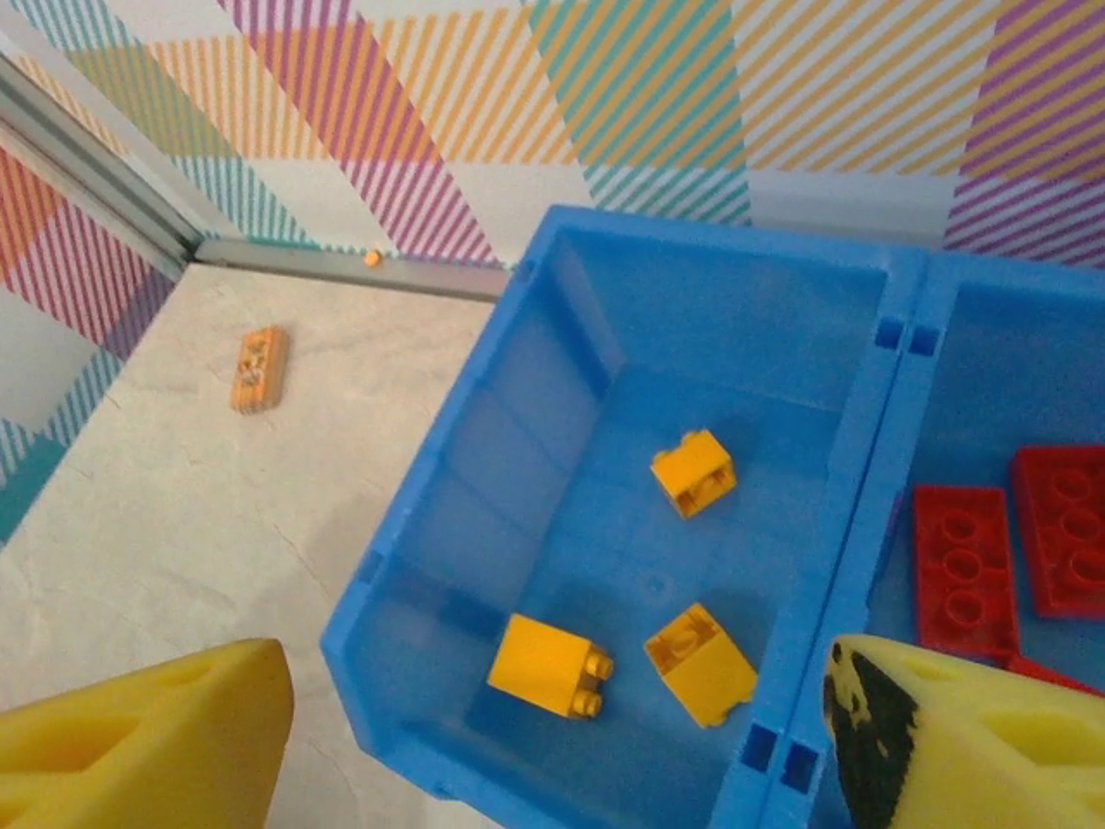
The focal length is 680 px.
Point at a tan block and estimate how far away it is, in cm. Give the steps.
Location: (259, 368)
Endpoints: (238, 365), (283, 373)
Span in pixels = sqrt((283 - 238)^2 + (373 - 365)^2) = 46 px
Real span ≈ 3.3 cm
Depth = focal length * real span / span in pixels = 680 * 3.3 / 46 = 48.8 cm
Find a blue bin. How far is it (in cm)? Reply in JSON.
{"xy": [518, 398], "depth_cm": 29.9}
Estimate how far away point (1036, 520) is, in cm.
26.1
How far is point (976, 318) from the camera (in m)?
0.228
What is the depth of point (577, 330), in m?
0.328
